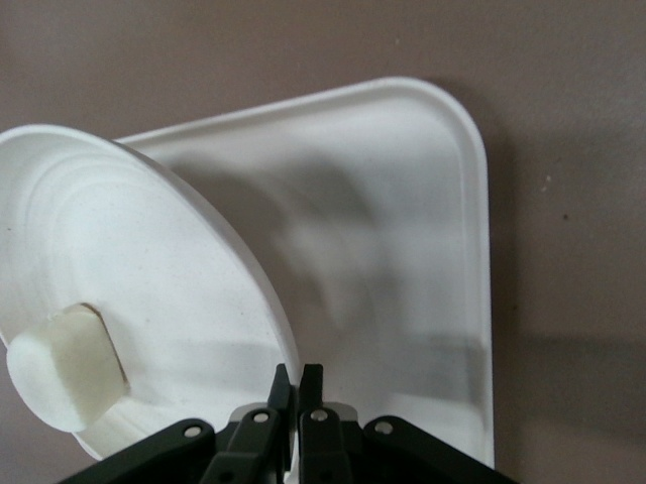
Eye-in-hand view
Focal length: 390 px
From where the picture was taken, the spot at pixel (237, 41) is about 18 centimeters away.
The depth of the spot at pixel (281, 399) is 13 centimeters.
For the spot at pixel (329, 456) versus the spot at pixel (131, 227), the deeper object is the spot at pixel (131, 227).
